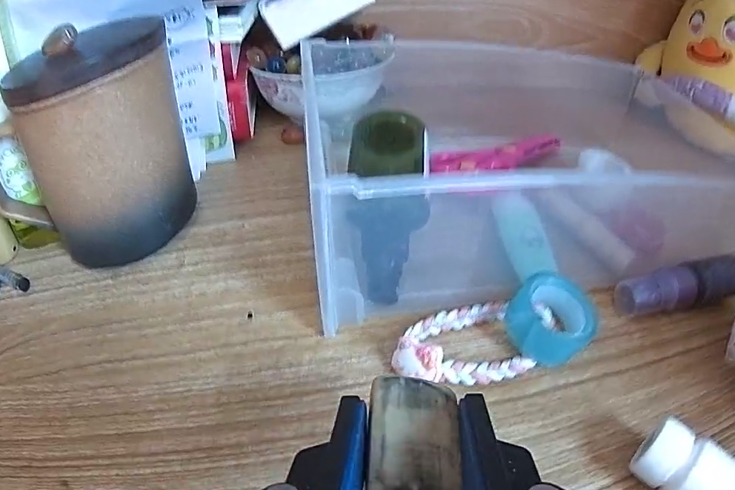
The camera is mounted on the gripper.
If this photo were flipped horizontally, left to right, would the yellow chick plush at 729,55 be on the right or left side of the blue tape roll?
left
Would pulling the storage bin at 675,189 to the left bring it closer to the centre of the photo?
yes
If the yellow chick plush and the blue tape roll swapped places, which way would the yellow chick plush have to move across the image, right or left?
left
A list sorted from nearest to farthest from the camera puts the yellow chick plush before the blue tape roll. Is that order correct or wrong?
wrong
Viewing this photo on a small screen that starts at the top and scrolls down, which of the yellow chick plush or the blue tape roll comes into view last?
the blue tape roll
